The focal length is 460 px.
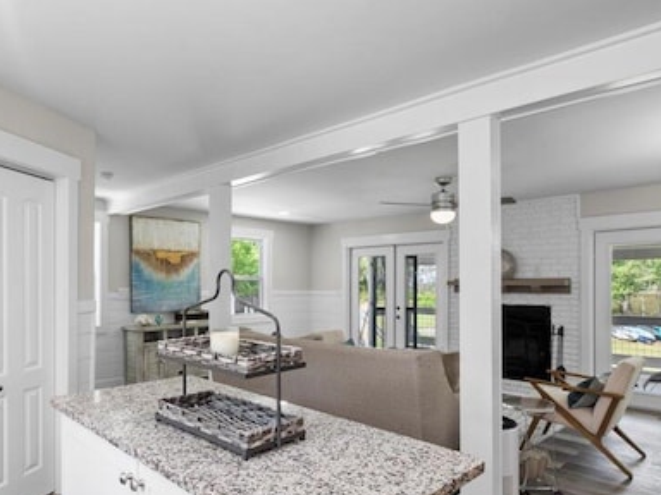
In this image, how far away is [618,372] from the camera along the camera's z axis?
3208 millimetres

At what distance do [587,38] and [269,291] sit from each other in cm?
589

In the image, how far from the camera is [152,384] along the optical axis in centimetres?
201

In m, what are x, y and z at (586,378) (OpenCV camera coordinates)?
(2.06, 1.08, 3.73)

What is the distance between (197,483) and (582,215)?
5547mm

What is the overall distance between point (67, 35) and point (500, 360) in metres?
2.62

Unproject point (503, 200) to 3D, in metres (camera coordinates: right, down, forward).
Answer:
(1.94, -0.51, 5.33)

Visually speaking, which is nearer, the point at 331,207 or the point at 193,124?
the point at 193,124

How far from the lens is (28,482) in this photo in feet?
8.56

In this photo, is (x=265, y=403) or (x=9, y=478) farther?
(x=9, y=478)

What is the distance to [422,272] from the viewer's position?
6.84 meters

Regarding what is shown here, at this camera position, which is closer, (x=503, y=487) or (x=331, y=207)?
(x=503, y=487)

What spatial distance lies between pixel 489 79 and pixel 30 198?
8.83 ft

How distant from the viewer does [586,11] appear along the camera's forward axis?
1.97 metres

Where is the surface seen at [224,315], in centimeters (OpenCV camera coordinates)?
(-94, 61, 404)

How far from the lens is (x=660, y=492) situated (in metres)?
2.92

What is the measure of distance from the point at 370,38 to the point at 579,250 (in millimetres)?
4331

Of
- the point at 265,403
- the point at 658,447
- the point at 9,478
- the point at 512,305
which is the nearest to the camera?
the point at 265,403

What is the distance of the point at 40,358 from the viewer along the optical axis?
2741mm

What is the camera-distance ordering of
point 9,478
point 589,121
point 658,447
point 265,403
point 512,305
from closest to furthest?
point 265,403, point 9,478, point 589,121, point 658,447, point 512,305

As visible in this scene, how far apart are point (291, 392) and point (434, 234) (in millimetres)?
3949

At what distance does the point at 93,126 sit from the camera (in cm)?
319

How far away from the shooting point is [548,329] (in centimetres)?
558
